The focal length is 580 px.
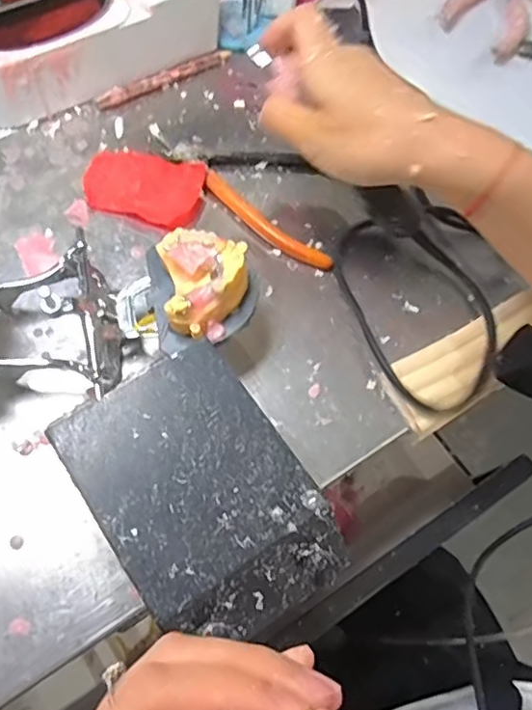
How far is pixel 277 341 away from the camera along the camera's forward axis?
36.4cm

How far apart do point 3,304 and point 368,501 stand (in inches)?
12.80

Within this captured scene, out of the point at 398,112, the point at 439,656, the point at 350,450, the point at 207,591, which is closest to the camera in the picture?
the point at 207,591

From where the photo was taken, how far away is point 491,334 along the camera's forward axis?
37.9cm

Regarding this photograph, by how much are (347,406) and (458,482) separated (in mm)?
189

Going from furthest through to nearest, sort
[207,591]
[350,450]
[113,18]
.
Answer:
[113,18] → [350,450] → [207,591]

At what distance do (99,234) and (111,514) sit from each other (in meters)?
0.214

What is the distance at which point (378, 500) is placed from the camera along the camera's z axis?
1.613 ft

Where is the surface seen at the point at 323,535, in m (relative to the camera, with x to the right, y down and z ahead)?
(0.023, 0.075, 0.242)

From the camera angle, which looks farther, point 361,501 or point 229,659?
point 361,501

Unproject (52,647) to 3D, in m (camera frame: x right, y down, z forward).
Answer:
(-0.106, 0.145, 0.275)

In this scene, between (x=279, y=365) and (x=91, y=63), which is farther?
(x=91, y=63)

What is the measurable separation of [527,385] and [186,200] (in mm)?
240

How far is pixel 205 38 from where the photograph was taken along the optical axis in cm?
44.3

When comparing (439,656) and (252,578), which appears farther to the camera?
(439,656)

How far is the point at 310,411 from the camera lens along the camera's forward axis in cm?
34.6

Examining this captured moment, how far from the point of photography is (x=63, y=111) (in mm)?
416

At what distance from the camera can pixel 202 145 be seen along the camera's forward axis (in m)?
0.417

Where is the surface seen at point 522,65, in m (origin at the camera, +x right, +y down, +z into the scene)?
(0.207, -0.236, 0.504)

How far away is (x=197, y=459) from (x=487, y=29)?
1.513 ft

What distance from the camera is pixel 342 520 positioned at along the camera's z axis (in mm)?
474

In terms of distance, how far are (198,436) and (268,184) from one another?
9.17 inches

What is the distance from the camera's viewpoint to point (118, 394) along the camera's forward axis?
24.6 cm
